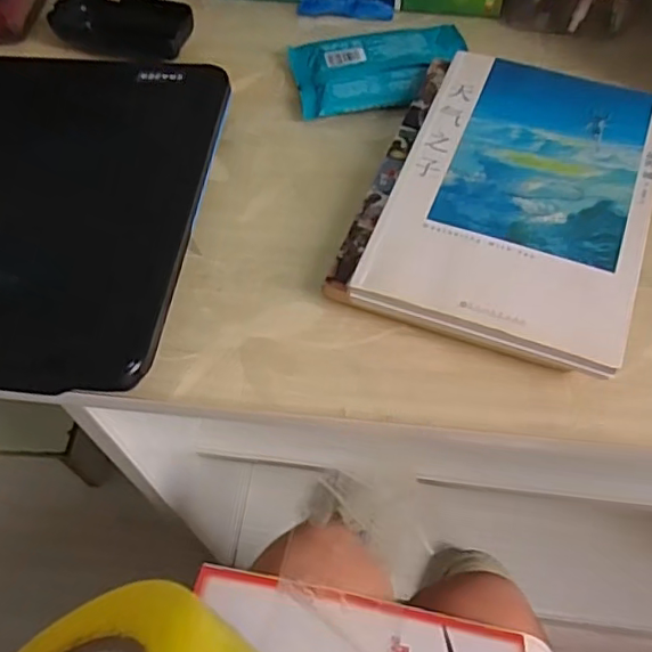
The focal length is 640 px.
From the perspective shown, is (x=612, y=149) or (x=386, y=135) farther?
(x=386, y=135)

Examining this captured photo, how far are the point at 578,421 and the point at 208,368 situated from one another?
0.203 m

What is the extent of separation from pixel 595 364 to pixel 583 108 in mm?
184

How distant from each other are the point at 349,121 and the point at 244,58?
0.113m

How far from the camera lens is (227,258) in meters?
0.400

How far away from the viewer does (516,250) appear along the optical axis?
35.4 cm

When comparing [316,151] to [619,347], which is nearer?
[619,347]

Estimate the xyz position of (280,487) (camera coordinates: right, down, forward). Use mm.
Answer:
(-67, 239, 943)

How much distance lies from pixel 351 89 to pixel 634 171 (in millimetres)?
198

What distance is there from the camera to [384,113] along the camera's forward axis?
458 mm

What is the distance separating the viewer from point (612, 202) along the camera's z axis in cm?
37.0

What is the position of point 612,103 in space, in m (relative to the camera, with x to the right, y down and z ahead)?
(0.185, -0.144, 0.411)

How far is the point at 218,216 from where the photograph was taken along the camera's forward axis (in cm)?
41.4

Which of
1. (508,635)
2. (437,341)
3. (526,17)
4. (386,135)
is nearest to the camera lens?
(437,341)

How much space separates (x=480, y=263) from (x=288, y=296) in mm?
115

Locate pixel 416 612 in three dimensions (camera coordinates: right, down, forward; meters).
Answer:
(0.058, 0.184, 0.408)

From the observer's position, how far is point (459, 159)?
39.1 cm

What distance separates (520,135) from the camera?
40.1 cm

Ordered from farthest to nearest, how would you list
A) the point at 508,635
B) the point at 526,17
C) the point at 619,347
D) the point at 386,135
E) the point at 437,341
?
the point at 526,17
the point at 386,135
the point at 508,635
the point at 437,341
the point at 619,347

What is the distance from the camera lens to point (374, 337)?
36.7 centimetres

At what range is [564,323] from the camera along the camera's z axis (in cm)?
33.2

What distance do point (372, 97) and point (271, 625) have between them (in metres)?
0.359

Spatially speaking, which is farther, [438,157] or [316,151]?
[316,151]
